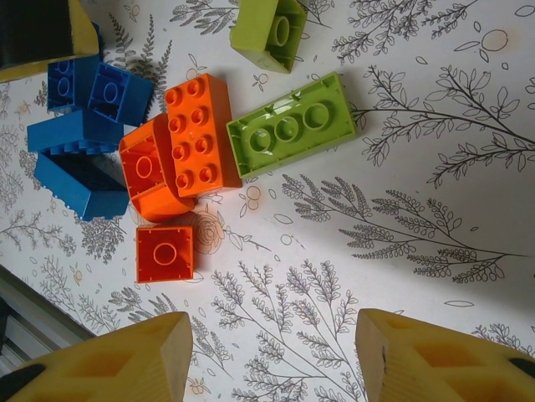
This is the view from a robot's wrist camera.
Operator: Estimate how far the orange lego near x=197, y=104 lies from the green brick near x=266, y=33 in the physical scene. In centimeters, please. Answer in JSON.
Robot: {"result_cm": 5.5}
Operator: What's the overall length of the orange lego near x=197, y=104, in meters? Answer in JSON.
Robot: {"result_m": 0.061}
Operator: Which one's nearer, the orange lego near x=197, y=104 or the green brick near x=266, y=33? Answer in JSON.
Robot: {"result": "green brick"}
